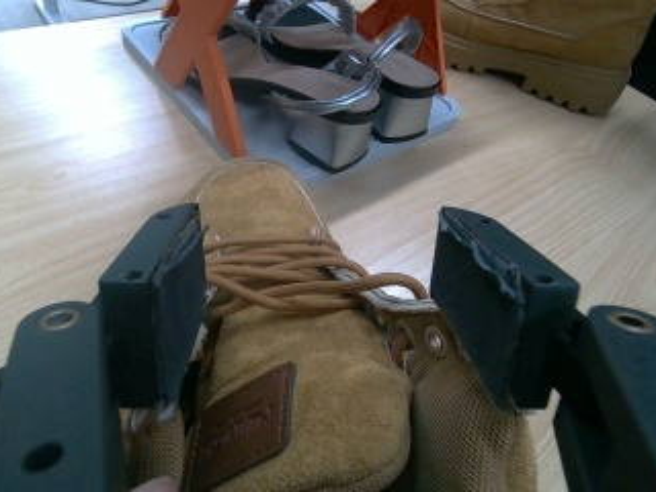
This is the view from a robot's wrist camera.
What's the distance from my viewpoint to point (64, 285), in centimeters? About 24.8 centimeters.
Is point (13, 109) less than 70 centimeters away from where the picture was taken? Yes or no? Yes.
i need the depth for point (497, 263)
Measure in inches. About 3.4 inches.
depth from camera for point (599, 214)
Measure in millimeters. About 405 millimeters.
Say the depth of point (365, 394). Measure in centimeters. About 11.2 centimeters.
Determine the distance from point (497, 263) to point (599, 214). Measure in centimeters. About 37.9 centimeters.
